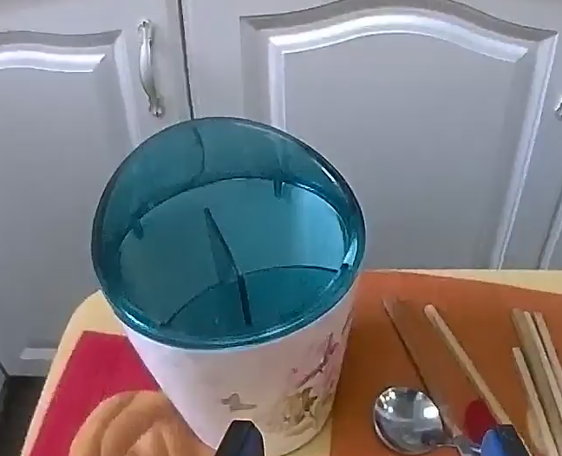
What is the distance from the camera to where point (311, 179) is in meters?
0.265

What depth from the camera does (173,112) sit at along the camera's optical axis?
0.571 m

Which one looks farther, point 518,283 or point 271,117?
point 271,117

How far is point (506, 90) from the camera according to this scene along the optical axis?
53.5 cm

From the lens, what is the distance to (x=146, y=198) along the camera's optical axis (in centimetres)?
26.2

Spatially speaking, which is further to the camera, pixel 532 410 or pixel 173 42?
pixel 173 42

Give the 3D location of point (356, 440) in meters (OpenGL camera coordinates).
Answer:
(0.040, -0.117, -0.277)

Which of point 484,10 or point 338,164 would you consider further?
point 338,164

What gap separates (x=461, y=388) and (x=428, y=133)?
0.349 metres

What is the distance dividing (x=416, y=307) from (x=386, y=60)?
288 mm

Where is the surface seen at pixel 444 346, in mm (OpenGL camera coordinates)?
(104, -75, -324)

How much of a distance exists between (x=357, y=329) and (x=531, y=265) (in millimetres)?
458

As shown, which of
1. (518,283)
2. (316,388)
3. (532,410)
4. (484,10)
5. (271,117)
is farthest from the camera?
(271,117)

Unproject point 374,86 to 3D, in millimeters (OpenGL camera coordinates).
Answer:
(93, 151, -545)

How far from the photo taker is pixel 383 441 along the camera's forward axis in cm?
26.7

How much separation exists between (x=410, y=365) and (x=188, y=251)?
15.2 cm

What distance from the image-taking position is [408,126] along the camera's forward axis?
57.2 centimetres

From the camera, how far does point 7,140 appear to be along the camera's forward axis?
592 mm

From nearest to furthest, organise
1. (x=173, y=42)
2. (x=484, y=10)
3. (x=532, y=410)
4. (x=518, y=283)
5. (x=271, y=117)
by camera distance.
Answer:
(x=532, y=410), (x=518, y=283), (x=484, y=10), (x=173, y=42), (x=271, y=117)

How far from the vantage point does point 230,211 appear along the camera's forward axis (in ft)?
0.932

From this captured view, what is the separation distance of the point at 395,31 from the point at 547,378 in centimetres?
36.8

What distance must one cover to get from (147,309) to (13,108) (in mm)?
460

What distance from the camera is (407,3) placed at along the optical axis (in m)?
0.489
